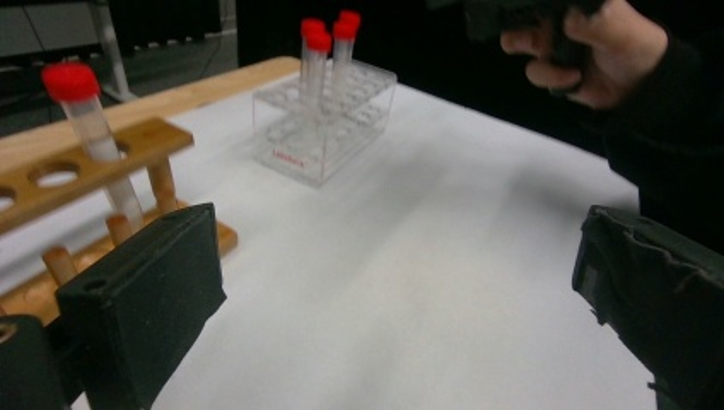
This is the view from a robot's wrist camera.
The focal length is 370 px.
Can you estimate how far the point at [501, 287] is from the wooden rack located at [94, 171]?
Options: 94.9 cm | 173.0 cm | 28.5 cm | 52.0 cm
28.5 cm
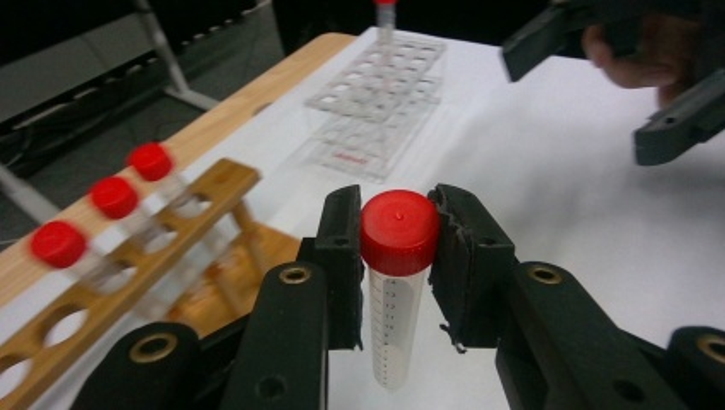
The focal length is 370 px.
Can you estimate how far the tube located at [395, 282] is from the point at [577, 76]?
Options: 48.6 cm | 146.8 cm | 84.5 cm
48.6 cm
